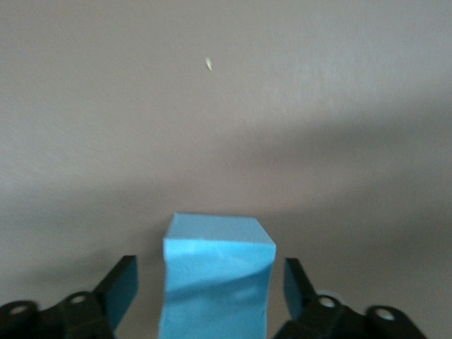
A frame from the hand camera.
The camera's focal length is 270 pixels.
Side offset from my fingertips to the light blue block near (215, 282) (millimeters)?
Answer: 4 millimeters to the right
